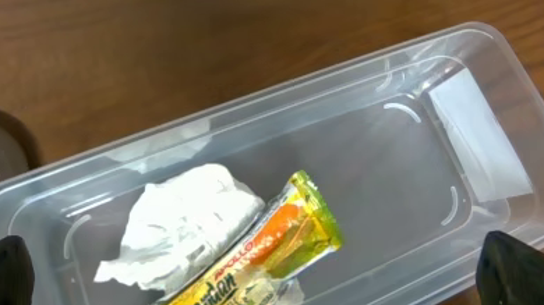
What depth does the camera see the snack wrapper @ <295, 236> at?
Along the camera's viewing axis, the snack wrapper @ <295, 236> is 281 millimeters out.

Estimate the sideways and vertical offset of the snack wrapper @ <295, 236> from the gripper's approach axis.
To center the snack wrapper @ <295, 236> on the tool axis, the gripper moves 30 millimeters right and 117 millimeters down.

